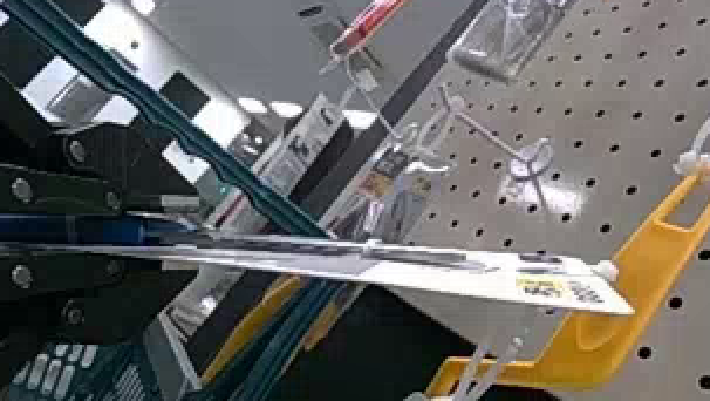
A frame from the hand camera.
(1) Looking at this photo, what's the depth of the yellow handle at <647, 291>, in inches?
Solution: ~5.9 inches
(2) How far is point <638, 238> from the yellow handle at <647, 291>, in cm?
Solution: ~2.1 centimetres
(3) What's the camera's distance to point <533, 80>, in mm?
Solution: ~437 millimetres
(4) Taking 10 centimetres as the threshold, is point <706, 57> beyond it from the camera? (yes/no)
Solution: yes
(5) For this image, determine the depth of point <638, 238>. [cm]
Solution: ~16.2 centimetres
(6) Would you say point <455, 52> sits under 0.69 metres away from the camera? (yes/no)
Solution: yes
